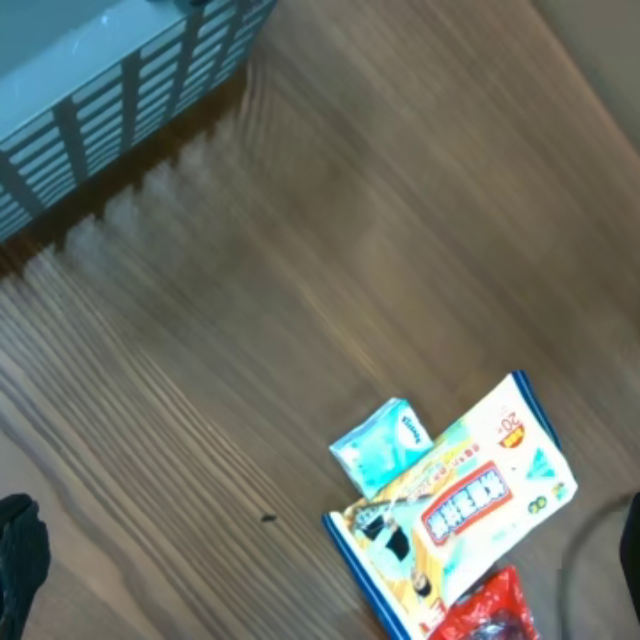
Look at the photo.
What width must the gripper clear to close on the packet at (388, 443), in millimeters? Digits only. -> 73
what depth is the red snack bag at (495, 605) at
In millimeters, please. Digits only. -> 513
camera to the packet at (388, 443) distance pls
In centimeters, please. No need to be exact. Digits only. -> 48
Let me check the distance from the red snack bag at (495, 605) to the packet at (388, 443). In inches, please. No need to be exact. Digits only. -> 7
